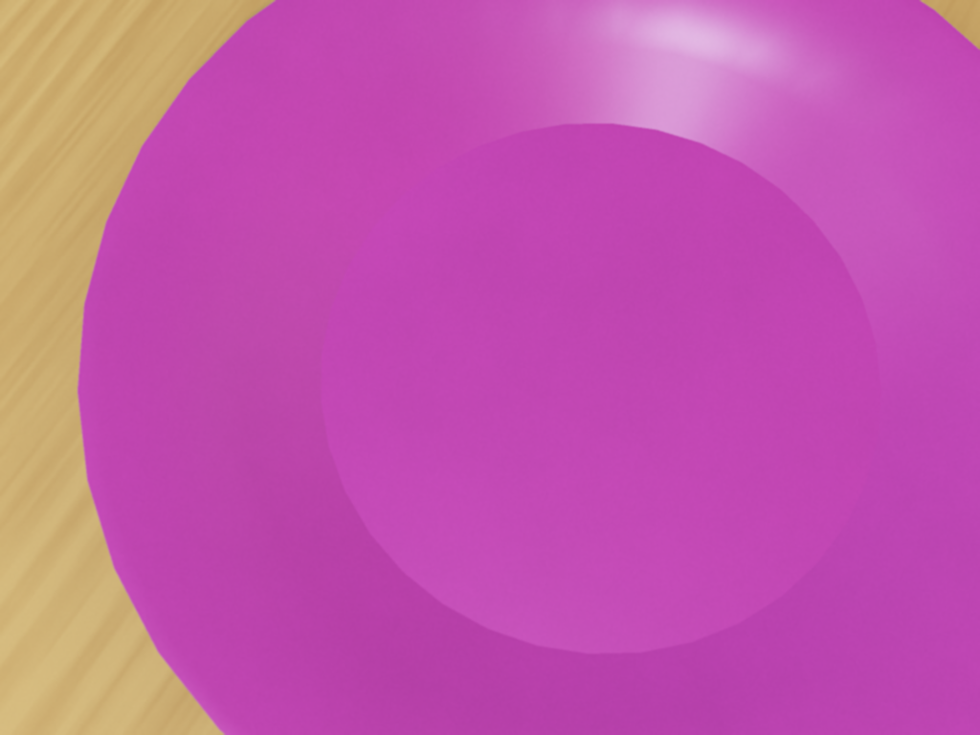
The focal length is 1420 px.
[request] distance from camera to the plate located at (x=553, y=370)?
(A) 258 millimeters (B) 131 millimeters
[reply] A
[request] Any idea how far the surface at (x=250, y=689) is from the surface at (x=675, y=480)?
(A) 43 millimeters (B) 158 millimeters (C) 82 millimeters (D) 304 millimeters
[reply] C
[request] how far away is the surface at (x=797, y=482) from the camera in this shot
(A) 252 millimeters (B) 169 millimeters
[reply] A
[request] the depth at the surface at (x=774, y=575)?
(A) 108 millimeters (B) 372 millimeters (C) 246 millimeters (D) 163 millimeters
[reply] C
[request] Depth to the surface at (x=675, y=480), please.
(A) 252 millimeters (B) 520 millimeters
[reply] A
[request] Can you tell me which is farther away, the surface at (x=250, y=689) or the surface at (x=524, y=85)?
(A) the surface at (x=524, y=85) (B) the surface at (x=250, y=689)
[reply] A
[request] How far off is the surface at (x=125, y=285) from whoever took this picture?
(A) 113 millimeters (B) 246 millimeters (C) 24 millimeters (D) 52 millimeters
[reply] B
